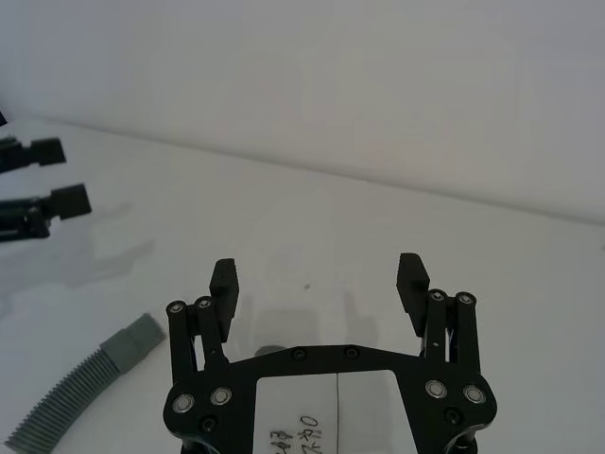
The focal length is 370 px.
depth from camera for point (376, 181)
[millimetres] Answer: 423 millimetres
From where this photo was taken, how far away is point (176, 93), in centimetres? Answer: 45.8 centimetres
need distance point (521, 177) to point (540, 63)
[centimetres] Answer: 10.8 centimetres
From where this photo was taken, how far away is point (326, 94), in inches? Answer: 14.6 inches
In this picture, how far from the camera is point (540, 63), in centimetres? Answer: 28.1 centimetres
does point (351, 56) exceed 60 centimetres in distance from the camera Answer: no
